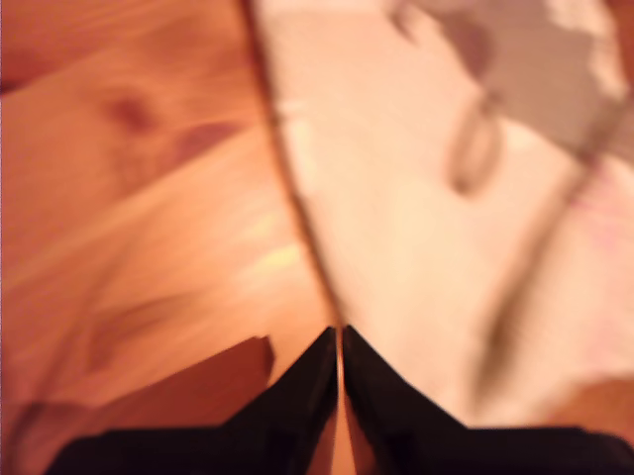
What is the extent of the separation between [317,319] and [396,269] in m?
0.041

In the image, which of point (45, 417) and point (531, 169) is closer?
point (45, 417)

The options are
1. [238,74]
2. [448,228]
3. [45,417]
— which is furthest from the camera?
[448,228]

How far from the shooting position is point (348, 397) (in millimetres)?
112

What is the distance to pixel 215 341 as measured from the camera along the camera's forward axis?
157 mm

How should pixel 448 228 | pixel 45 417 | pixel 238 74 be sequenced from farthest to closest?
pixel 448 228, pixel 238 74, pixel 45 417

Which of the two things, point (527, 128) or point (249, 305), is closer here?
point (249, 305)

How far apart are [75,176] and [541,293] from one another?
0.670 feet

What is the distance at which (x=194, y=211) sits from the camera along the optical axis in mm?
158

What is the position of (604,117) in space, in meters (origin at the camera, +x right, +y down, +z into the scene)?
(0.152, -0.071, 0.248)

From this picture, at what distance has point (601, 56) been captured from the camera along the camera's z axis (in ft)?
0.822

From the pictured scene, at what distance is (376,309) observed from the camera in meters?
0.183

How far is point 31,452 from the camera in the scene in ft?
0.438

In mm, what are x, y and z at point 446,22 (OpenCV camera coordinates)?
(55, -104, 209)

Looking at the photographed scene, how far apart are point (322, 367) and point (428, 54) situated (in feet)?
0.522

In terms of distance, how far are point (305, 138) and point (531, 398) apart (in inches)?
6.22

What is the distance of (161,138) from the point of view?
0.156 metres

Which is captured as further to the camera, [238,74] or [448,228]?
[448,228]

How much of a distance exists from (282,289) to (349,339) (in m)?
0.054

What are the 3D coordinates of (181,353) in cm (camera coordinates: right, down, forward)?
(-5.0, 3.7, 15.3)

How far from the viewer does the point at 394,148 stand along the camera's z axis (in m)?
0.193

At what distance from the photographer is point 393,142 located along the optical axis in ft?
0.632

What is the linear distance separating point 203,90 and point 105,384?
106mm
